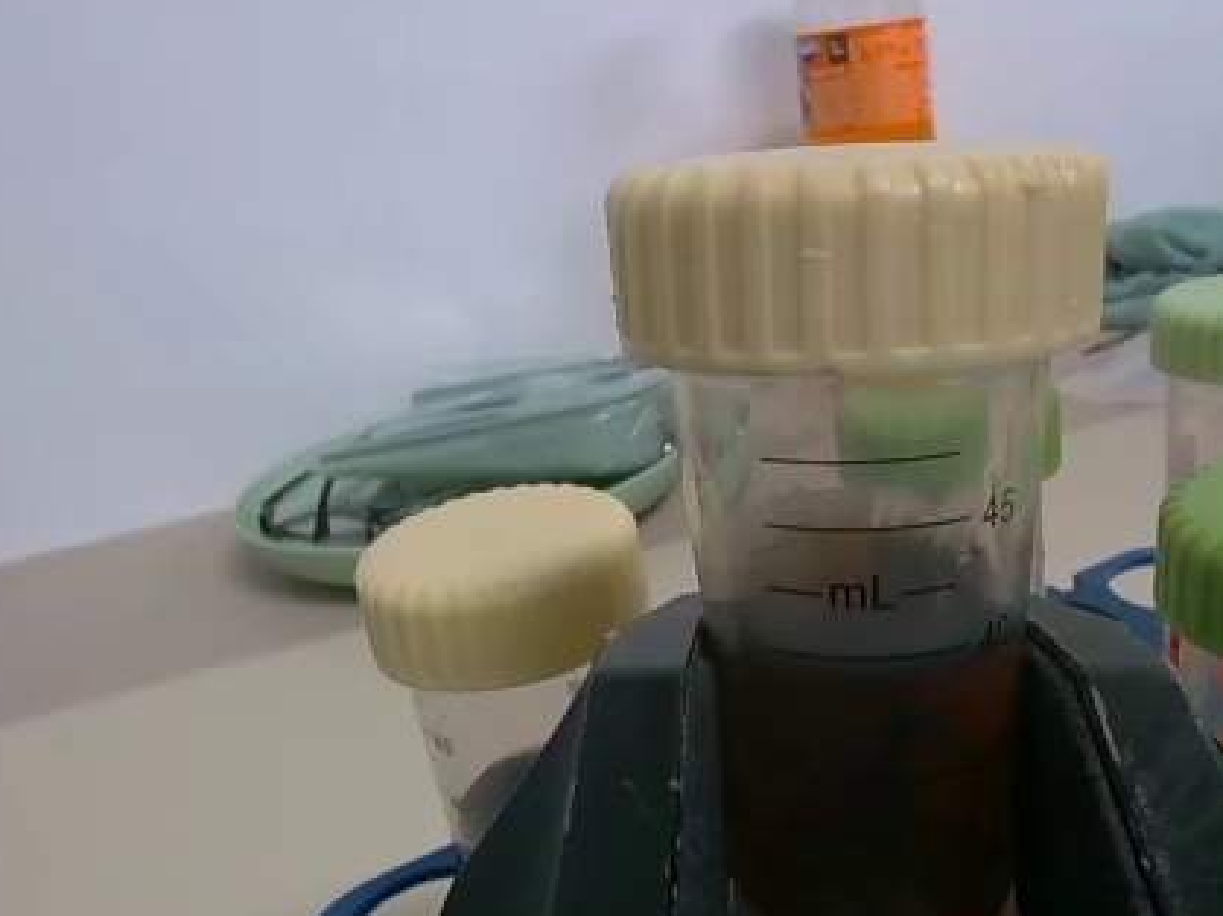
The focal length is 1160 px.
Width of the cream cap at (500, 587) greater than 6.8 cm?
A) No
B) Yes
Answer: A
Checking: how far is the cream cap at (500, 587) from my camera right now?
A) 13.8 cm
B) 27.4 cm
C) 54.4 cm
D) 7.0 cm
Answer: A
